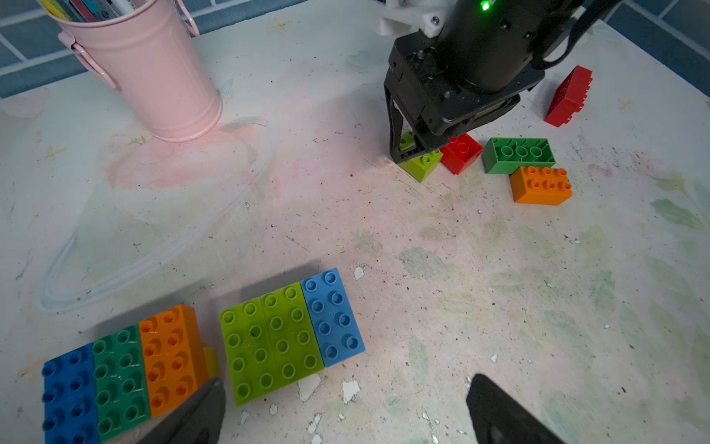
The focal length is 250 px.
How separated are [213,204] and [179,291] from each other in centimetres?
8.7

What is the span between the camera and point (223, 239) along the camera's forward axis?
0.825ft

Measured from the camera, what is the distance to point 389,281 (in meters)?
0.239

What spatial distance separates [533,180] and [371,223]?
0.173 metres

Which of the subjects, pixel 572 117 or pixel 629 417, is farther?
pixel 572 117

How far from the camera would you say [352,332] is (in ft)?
0.608

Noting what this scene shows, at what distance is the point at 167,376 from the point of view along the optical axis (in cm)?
17.4

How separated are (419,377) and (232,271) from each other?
19.2cm

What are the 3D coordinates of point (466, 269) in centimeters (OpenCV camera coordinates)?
(11.7, 2.9, 24.4)

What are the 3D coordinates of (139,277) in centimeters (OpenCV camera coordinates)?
(-19.7, 3.5, 23.7)

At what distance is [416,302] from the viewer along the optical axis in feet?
0.762

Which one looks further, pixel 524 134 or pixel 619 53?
pixel 619 53

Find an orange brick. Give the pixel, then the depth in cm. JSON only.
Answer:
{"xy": [541, 184], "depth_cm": 25.9}

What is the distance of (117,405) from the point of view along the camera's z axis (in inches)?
6.58

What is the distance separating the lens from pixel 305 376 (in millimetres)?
175

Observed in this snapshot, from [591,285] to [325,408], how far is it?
0.897ft

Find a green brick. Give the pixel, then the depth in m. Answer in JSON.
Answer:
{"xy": [518, 154], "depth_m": 0.267}

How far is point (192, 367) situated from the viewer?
0.176 m
